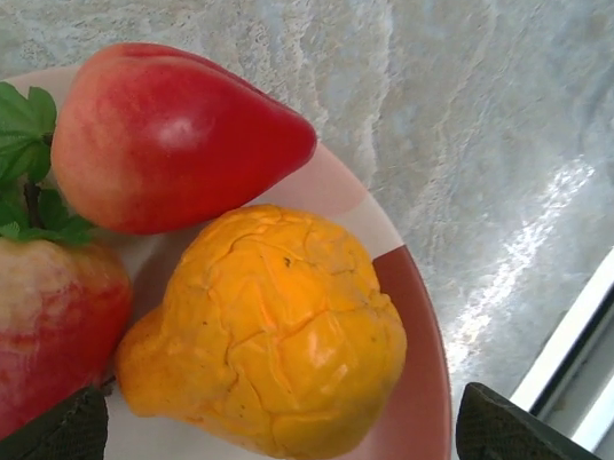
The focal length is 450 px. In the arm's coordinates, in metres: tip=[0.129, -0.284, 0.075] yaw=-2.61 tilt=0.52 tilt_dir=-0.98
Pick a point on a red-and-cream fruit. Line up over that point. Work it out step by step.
Red-and-cream fruit: at (15, 322)
Going straight down, the gripper lands at: (282, 408)
Offset right in the image ≈ -0.065 m
Offset up in the image ≈ 0.018 m
Image right, in the arm's axes = (cos(yaw), sin(yaw)) = (cos(-2.61), sin(-2.61)) = (-0.862, -0.507)
Image up, in the arm's axes = (-sin(yaw), cos(yaw)) = (0.507, -0.862)
Move = offset right · image right + offset up · image up = -0.065 · (-0.862, -0.507) + 0.018 · (0.507, -0.862) = (0.065, 0.017) m
New position = tip + move = (0.129, -0.284) + (0.065, 0.017) = (0.194, -0.267) m
Distance to move = √(0.065² + 0.017²) = 0.067 m
Lined up to begin with (within 0.02 m)? 0.067 ≥ 0.02, so no
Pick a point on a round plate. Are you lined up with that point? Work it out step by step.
Round plate: at (415, 356)
Going straight down, the gripper lands at: (282, 408)
Offset right in the image ≈ 0.044 m
Offset up in the image ≈ 0.001 m
Image right, in the arm's axes = (cos(yaw), sin(yaw)) = (cos(-2.61), sin(-2.61)) = (-0.862, -0.507)
Image up, in the arm's axes = (-sin(yaw), cos(yaw)) = (0.507, -0.862)
Move = offset right · image right + offset up · image up = 0.044 · (-0.862, -0.507) + 0.001 · (0.507, -0.862) = (-0.037, -0.023) m
New position = tip + move = (0.129, -0.284) + (-0.037, -0.023) = (0.092, -0.307) m
Distance to move = √((-0.037)² + (-0.023)²) = 0.044 m
Lined up (within 0.02 m)? 0.044 ≥ 0.02, so no
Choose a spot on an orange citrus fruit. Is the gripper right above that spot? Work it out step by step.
Orange citrus fruit: at (266, 334)
Going straight down, the gripper lands at: (282, 408)
Offset right in the image ≈ -0.003 m
Offset up in the image ≈ 0.016 m
Image right, in the arm's axes = (cos(yaw), sin(yaw)) = (cos(-2.61), sin(-2.61)) = (-0.862, -0.507)
Image up, in the arm's axes = (-sin(yaw), cos(yaw)) = (0.507, -0.862)
Move = offset right · image right + offset up · image up = -0.003 · (-0.862, -0.507) + 0.016 · (0.507, -0.862) = (0.011, -0.012) m
New position = tip + move = (0.129, -0.284) + (0.011, -0.012) = (0.140, -0.296) m
Distance to move = √(0.011² + (-0.012)²) = 0.016 m
Lined up (within 0.02 m)? 0.016 < 0.02, so yes
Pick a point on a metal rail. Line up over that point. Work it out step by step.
Metal rail: at (599, 345)
Going straight down, the gripper lands at: (282, 408)
Offset right in the image ≈ 0.110 m
Offset up in the image ≈ 0.004 m
Image right, in the arm's axes = (cos(yaw), sin(yaw)) = (cos(-2.61), sin(-2.61)) = (-0.862, -0.507)
Image up, in the arm's axes = (-sin(yaw), cos(yaw)) = (0.507, -0.862)
Move = offset right · image right + offset up · image up = 0.110 · (-0.862, -0.507) + 0.004 · (0.507, -0.862) = (-0.093, -0.059) m
New position = tip + move = (0.129, -0.284) + (-0.093, -0.059) = (0.036, -0.343) m
Distance to move = √((-0.093)² + (-0.059)²) = 0.110 m
Lined up to begin with (within 0.02 m)? 0.110 ≥ 0.02, so no
